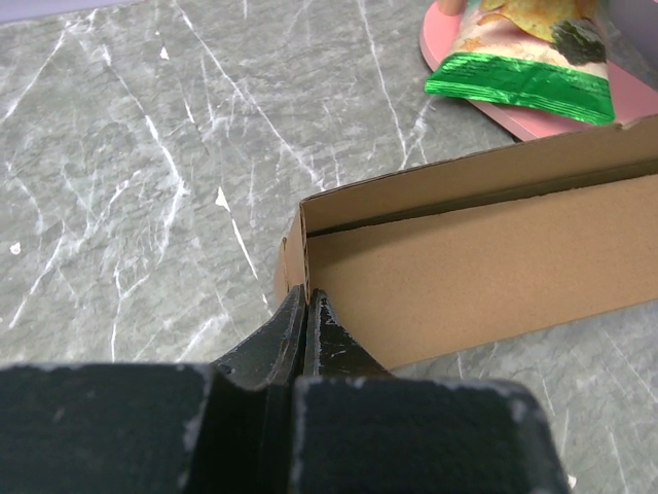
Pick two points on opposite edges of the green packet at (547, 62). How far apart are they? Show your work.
Actual span ≈ 15.0 cm
Opposite edges: (443, 62), (606, 62)
Span in pixels = 606 − 443 = 163 px
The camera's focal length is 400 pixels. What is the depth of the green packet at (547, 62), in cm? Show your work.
Depth = focal length × actual span / span in pixels = 400 × 15.0 / 163 = 36.8 cm
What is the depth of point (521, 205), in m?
0.194
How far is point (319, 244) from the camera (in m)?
0.193
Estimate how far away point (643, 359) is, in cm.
37.4
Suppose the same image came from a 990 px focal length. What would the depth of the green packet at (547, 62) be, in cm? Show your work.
Depth = focal length × actual span / span in pixels = 990 × 15.0 / 163 = 91.1 cm
